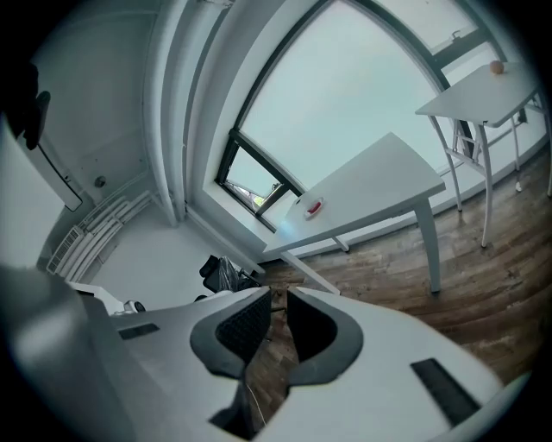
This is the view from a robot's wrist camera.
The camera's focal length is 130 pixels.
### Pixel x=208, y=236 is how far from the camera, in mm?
approximately 2425 millimetres

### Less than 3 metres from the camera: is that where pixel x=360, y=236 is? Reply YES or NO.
YES

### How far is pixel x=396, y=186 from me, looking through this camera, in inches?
approximately 9.8 inches

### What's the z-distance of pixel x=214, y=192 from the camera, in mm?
approximately 1769 millimetres

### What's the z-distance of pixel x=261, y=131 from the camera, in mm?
approximately 1109 millimetres

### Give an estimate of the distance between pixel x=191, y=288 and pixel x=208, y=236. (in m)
approximately 1.047 metres

